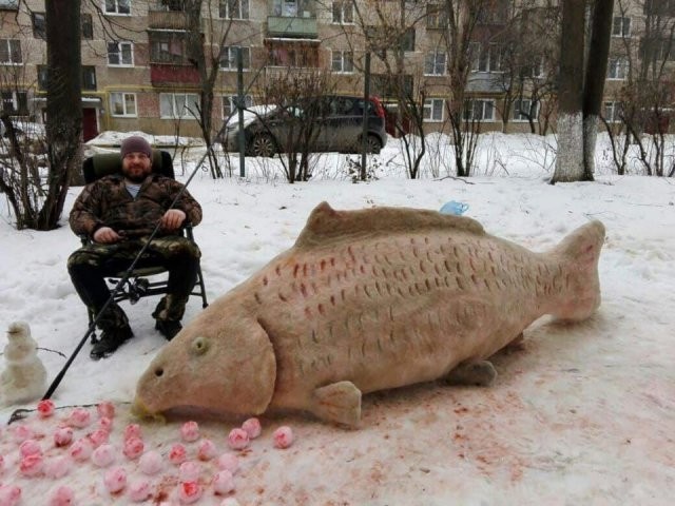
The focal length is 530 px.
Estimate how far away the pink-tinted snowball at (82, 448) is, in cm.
200.0
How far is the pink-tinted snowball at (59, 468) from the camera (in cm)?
191.9
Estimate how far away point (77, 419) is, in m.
2.238
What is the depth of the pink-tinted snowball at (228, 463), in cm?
191.4
